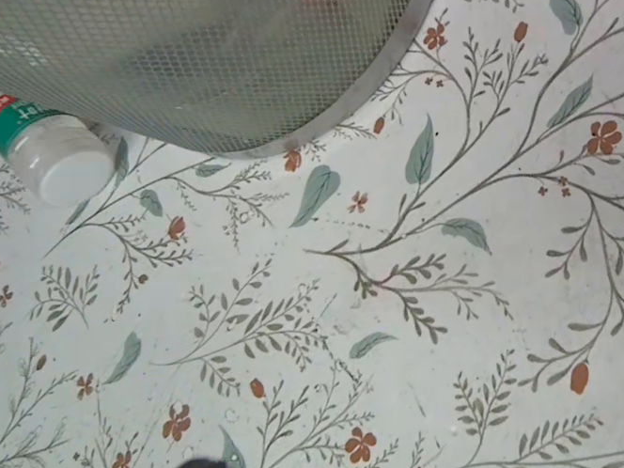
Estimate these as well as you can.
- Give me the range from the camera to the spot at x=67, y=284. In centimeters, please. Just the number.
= 43.6
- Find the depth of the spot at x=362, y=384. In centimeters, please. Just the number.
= 30.3
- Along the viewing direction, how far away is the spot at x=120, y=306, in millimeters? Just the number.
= 405
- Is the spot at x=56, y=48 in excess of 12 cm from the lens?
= Yes
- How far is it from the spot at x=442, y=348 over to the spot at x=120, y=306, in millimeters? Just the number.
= 196
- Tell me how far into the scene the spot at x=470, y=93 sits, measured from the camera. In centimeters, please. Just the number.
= 29.6
